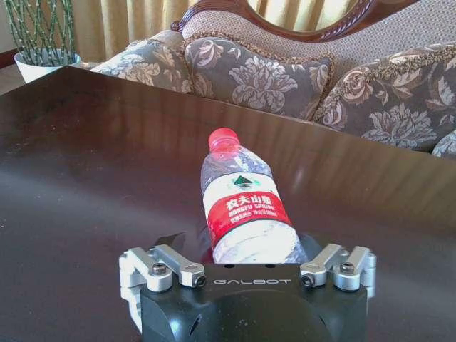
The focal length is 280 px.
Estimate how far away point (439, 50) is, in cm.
114.0
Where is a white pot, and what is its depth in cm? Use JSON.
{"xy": [30, 73], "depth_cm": 153.5}
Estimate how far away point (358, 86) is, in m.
1.219
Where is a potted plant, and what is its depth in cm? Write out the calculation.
Location: (40, 23)
Edge pixels: (15, 41), (74, 31)
Size in the image = √((74 − 15)² + (41 − 31)²) = 60 px
Real size ≈ 31.3 cm
Depth = focal length × real size / size in the image = 280 × 31.3 / 60 = 146.1 cm
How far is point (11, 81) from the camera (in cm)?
203.1
